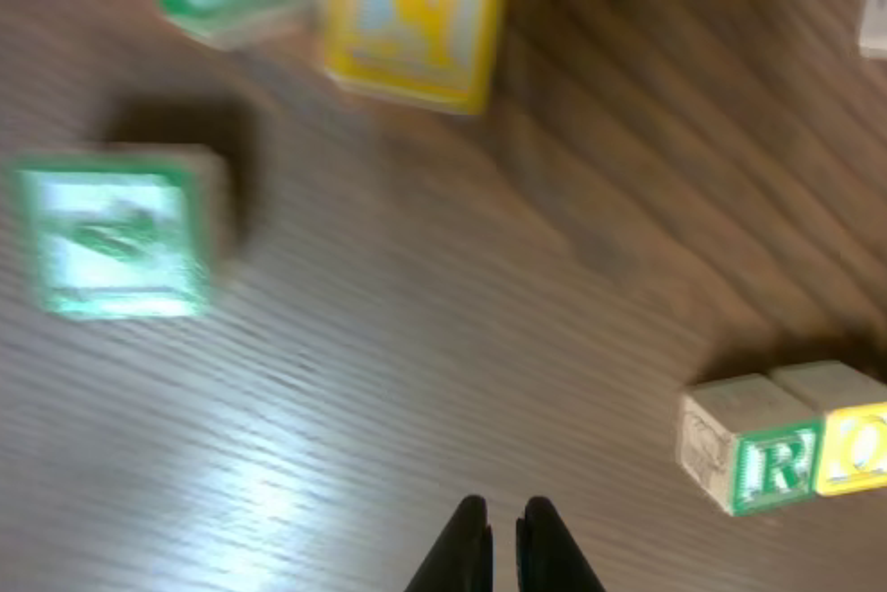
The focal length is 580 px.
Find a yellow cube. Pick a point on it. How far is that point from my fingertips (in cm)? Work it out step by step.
Where the fingertips would meet: at (494, 530), depth ≈ 9.5 cm
Yellow cube: at (864, 409), depth ≈ 17.0 cm
Forward = object depth - fingertip depth = 17.0 - 9.5 = 7.5 cm
Right of the fingertips ≈ 10.8 cm
Down from the fingertips ≈ -0.8 cm
Total distance = √(forward² + right² + down²) = √(7.5² + 10.8² + (-0.8)²) = 13.2 cm
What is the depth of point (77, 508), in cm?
15.9
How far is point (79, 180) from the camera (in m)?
0.11
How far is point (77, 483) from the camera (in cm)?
15.7
